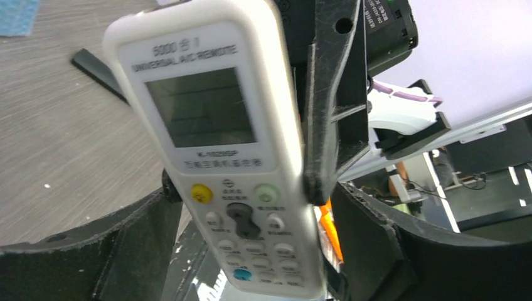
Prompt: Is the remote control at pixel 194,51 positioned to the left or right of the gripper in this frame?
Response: left

